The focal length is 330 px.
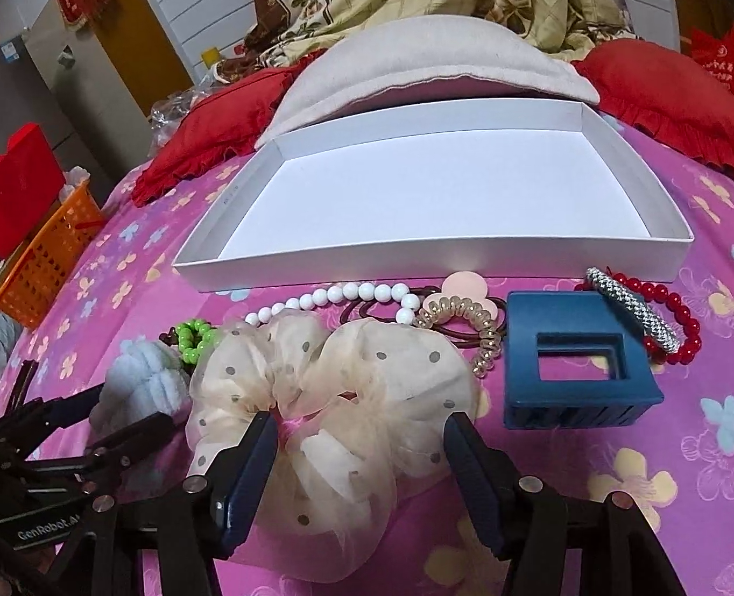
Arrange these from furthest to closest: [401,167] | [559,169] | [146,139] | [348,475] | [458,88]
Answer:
[146,139], [458,88], [401,167], [559,169], [348,475]

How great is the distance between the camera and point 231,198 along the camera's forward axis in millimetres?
276

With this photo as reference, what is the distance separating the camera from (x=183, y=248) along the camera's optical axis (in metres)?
0.225

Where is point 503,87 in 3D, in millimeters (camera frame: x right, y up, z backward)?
(150, 235, -290)

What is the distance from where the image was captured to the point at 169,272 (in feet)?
0.898

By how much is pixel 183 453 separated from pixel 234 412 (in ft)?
0.211

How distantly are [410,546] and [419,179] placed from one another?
23.6cm

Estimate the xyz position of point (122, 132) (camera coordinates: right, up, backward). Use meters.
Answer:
(-1.164, 0.860, -1.146)

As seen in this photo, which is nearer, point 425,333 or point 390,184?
point 425,333

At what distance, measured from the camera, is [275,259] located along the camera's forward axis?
0.190 metres

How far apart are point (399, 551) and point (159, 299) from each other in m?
0.268

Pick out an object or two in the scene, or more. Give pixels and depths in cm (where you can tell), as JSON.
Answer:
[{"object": "white bead string", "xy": [352, 297]}, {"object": "empty white tray", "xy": [459, 260], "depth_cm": 16.2}, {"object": "cream dotted scrunchie", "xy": [341, 383], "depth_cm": 12.9}, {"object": "orange basket", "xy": [45, 260]}, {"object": "coiled hair tie", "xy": [465, 319]}, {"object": "light blue fluffy band", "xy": [142, 383]}]

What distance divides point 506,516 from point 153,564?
0.589ft

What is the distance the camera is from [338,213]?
24.1 cm

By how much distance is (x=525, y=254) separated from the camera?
0.149 m

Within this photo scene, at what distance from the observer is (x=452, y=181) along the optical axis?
0.232m

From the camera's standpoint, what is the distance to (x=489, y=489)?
6.7 centimetres
